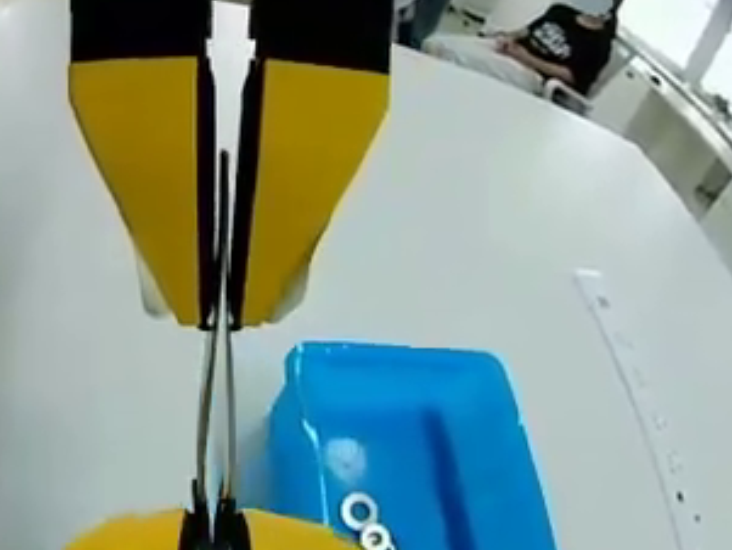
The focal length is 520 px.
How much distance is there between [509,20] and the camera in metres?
3.931

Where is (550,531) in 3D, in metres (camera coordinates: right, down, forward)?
(0.094, 0.115, 0.209)

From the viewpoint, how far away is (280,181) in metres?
0.081

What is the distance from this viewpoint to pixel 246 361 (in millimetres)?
265

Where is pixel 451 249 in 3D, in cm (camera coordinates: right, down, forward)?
(7.0, -2.0, 41.6)

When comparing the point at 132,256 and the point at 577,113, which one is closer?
the point at 132,256

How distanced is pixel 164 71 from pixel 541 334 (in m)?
0.377

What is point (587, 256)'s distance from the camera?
20.62 inches

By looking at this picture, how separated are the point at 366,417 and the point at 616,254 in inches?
17.17

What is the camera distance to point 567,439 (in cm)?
33.5

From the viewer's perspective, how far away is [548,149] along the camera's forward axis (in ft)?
2.289

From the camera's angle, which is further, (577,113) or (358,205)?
(577,113)

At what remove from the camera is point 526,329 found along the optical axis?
0.391 m

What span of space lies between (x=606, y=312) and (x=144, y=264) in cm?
47.6

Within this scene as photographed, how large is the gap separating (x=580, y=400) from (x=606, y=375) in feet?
0.182

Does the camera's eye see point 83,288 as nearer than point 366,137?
No

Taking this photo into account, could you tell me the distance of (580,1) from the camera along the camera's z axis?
1.935 meters
